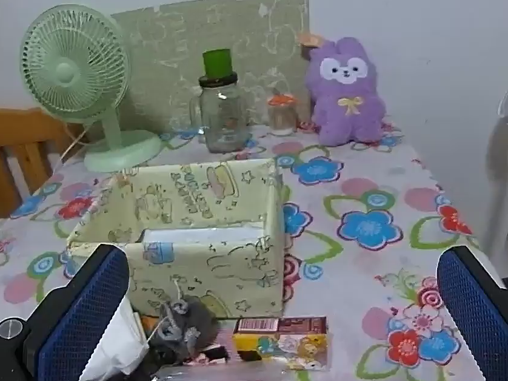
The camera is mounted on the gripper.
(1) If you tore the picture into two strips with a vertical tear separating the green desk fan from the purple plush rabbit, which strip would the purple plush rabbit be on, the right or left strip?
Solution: Right
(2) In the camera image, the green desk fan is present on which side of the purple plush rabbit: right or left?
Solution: Left
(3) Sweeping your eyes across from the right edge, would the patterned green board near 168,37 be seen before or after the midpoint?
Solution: After
